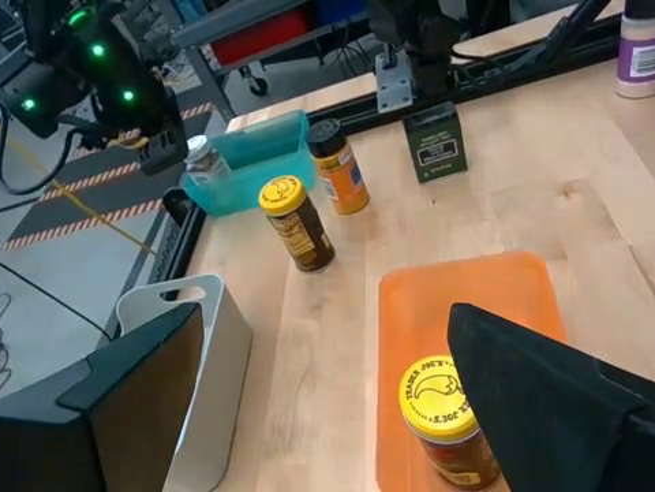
The real width of the yellow-lidded jar at (285, 200) is roughly 4.5 centimetres.
The physical length of the yellow-lidded jar at (285, 200) comes to roughly 11.5 centimetres.
The yellow-lidded jar at (285, 200) and the yellow lid at (437, 409) sit about 25.8 centimetres from each other.
